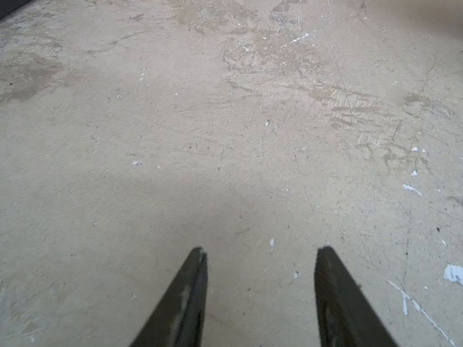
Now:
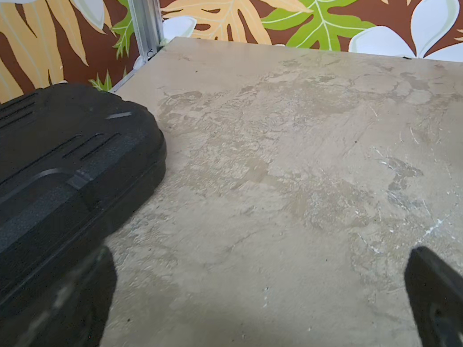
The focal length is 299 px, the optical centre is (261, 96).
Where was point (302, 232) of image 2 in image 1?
[185, 34]
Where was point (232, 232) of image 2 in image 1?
[119, 30]
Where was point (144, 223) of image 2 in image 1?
[28, 19]
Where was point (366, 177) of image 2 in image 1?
[255, 0]
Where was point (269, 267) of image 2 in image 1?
[149, 55]
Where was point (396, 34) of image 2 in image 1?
out of view
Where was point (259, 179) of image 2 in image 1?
out of view
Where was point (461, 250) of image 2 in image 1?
[316, 52]
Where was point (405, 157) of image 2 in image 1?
out of view
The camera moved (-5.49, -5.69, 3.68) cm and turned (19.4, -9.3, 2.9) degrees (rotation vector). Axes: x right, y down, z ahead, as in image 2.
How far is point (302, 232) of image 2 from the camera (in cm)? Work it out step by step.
In image 1: (185, 34)
Lens distortion: small, but non-square pixels can throw off triangulation
Depth ~ 23.5 cm
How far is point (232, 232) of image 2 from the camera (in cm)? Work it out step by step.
In image 1: (119, 30)
Lens distortion: small, but non-square pixels can throw off triangulation
Depth ~ 23.4 cm
